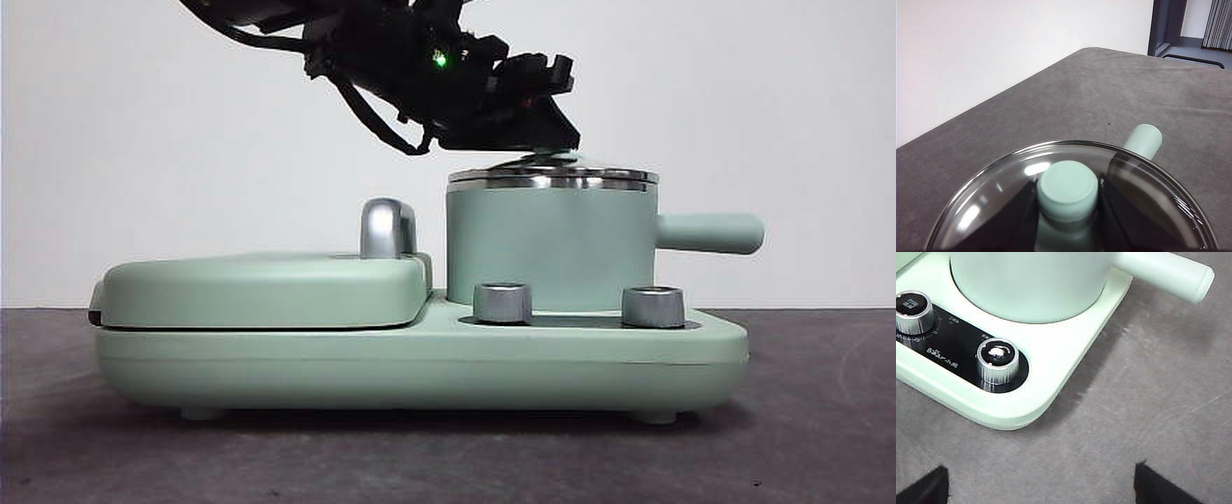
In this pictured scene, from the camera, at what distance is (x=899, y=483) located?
0.311 m

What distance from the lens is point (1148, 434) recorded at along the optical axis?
37.6 centimetres

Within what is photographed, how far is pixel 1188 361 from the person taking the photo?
1.434 ft

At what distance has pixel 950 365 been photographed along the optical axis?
31.7 centimetres

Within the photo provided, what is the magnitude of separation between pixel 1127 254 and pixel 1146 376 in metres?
0.132

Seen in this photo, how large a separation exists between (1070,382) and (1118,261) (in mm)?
123

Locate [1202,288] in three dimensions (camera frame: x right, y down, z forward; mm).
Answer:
(111, -72, 329)

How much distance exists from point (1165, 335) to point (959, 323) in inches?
9.20

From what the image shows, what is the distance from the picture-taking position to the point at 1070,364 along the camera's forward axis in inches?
13.34

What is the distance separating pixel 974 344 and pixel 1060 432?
0.366ft

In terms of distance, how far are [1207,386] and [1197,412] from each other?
0.124 ft

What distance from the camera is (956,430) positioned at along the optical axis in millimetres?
345

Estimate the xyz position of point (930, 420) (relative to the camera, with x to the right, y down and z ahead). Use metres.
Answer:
(-0.118, 0.038, 0.347)

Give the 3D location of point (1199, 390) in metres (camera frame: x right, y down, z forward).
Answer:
(0.137, 0.013, 0.416)

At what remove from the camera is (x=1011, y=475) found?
0.331 metres

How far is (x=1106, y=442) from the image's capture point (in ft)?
1.194

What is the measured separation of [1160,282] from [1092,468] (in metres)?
0.169

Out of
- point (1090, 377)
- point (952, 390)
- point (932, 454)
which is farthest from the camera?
point (1090, 377)

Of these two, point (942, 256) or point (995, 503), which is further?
point (942, 256)

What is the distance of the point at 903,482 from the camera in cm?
31.2

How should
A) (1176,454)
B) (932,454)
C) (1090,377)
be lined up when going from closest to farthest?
(932,454)
(1176,454)
(1090,377)

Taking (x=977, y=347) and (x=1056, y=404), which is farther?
(x=1056, y=404)
